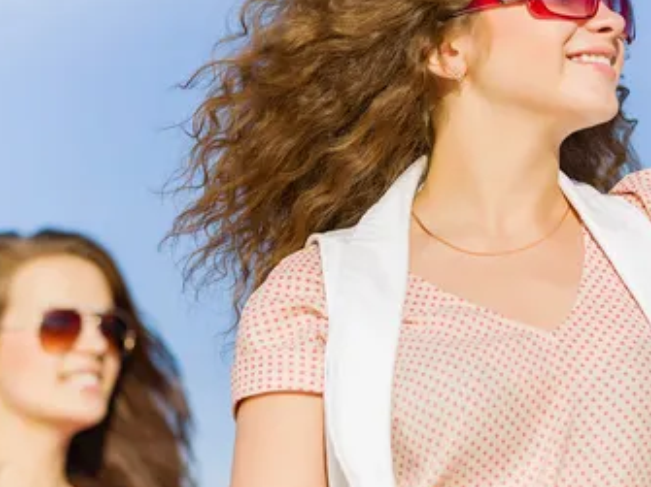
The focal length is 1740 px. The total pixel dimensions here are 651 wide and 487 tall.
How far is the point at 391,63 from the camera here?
265 cm

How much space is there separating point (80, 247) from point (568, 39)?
2.63 ft

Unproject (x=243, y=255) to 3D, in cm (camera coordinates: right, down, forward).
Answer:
(-13, 2, 279)

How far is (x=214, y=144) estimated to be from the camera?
2.86 metres

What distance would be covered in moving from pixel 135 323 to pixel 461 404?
25.9 inches

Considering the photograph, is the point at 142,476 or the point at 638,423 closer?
the point at 638,423

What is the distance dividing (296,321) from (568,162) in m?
0.65

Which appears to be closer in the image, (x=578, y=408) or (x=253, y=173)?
(x=578, y=408)

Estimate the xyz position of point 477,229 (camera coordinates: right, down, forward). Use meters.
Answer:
(0.22, -0.02, 2.48)

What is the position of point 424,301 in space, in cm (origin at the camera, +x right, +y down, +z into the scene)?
(13, 8, 234)

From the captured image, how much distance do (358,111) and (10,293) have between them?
1.96 feet

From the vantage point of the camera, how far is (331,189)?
2.71m

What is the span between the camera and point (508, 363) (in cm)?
221

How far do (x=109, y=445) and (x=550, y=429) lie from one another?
0.75 m

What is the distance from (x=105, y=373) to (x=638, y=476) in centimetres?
84

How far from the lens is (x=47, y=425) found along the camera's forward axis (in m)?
2.56

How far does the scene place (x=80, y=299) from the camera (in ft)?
8.52

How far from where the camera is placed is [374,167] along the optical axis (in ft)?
8.77

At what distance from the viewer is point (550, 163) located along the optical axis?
98.5 inches

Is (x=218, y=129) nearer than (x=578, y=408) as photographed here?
No

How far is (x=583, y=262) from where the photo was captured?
2401mm
